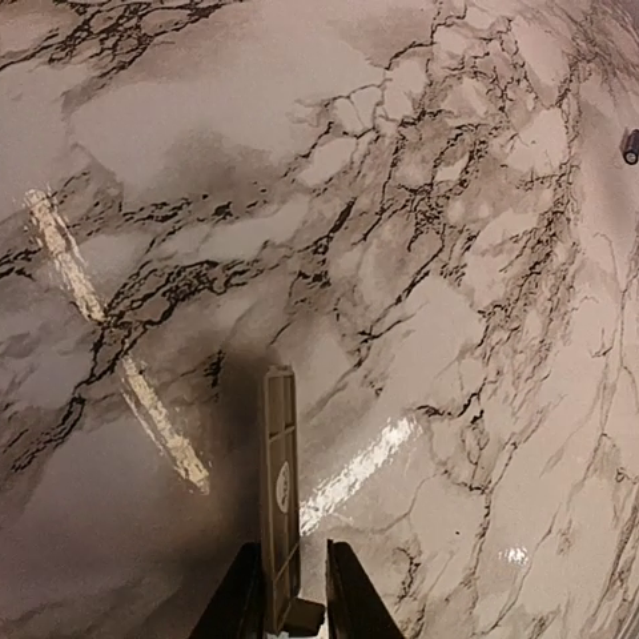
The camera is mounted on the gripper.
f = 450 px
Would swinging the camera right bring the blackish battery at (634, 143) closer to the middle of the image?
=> Yes
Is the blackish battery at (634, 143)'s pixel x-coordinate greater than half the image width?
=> Yes
